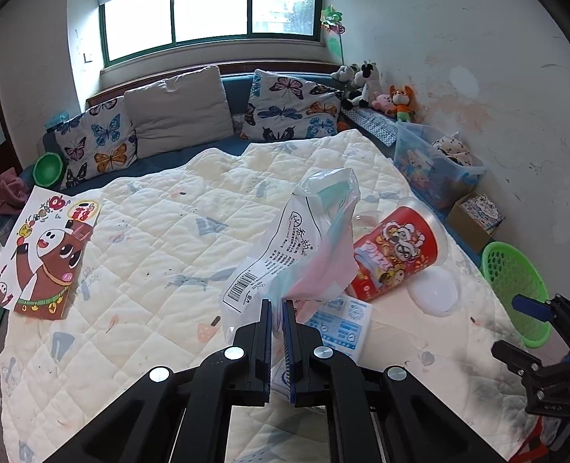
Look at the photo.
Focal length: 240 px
How far does point (294, 355) sit from point (213, 260)? Use inches. 9.2
Work out which of point (461, 299) and point (77, 201) is closer to the camera. point (461, 299)
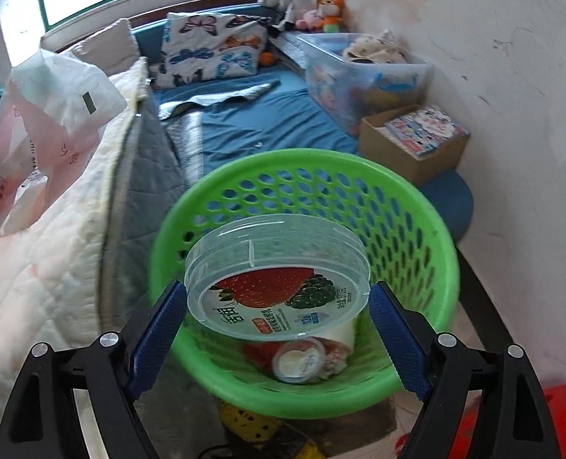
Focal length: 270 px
How far does point (364, 99) sit from point (161, 246)? Use inches. 26.9
Work out which of point (161, 246) and point (364, 99) is closer to the camera. point (161, 246)
